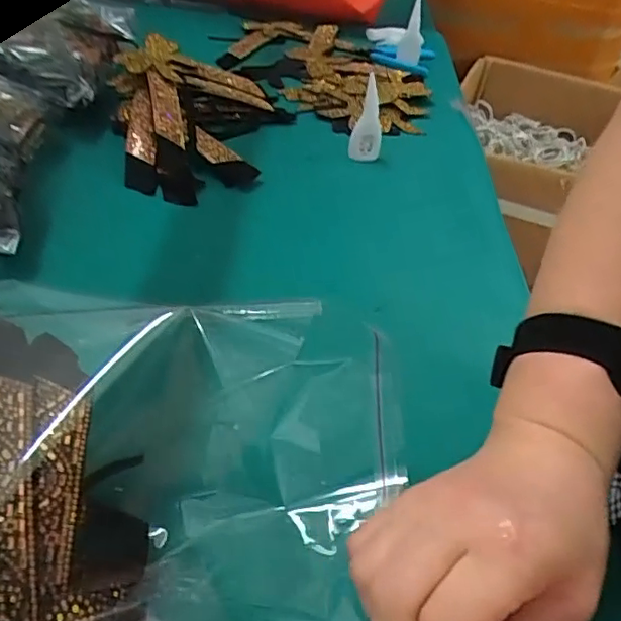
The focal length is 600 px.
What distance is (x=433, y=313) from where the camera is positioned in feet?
2.299

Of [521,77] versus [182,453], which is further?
[521,77]

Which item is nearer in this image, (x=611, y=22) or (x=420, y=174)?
(x=420, y=174)

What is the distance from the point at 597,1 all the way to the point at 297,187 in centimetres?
83.3

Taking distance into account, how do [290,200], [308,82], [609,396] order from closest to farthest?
[609,396]
[290,200]
[308,82]

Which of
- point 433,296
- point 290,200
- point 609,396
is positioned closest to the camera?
point 609,396

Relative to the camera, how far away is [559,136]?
3.901 feet

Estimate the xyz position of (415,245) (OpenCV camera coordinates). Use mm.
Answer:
(118, -73, 678)

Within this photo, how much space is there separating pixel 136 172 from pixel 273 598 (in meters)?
0.421

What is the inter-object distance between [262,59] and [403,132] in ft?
0.729

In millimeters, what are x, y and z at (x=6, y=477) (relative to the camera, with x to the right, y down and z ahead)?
(-121, 66, 239)

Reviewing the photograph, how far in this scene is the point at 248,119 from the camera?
674 millimetres

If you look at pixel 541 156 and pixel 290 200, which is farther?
pixel 541 156

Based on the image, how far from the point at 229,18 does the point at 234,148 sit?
14.10 inches

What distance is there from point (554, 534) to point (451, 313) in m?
0.505

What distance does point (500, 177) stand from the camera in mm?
878

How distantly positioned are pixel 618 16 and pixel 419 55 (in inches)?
21.13

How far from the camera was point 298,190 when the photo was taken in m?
0.616

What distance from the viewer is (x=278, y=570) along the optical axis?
11.38 inches

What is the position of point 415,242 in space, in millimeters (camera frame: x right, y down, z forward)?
(118, -76, 677)

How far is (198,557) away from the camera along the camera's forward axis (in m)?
0.308

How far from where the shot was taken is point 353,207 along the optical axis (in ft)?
2.101

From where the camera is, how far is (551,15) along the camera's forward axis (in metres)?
1.072
